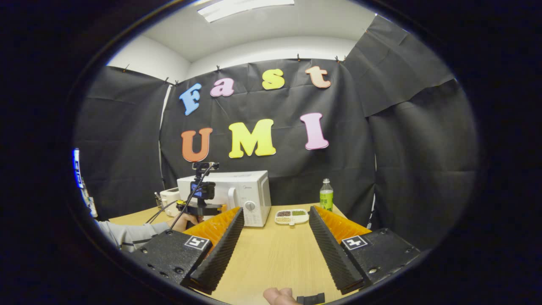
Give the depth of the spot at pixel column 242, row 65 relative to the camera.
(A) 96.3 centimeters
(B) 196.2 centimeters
(A)
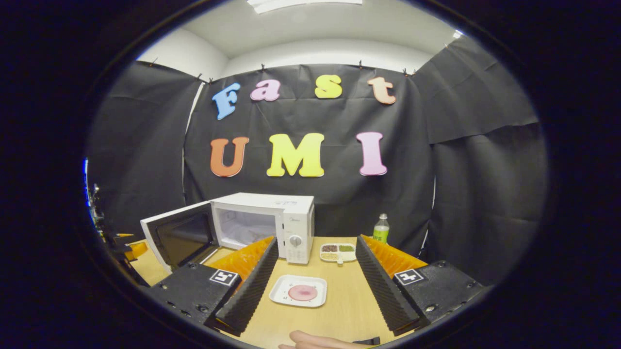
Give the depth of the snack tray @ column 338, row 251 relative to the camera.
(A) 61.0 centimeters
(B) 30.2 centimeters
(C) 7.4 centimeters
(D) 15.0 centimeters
(A)
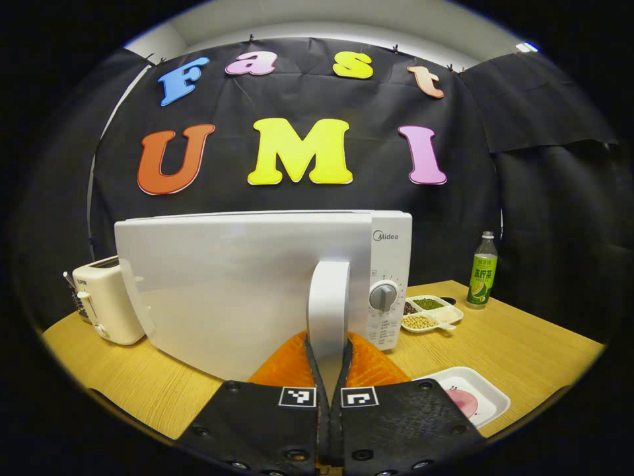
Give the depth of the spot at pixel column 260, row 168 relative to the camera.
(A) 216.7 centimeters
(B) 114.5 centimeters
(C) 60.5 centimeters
(C)
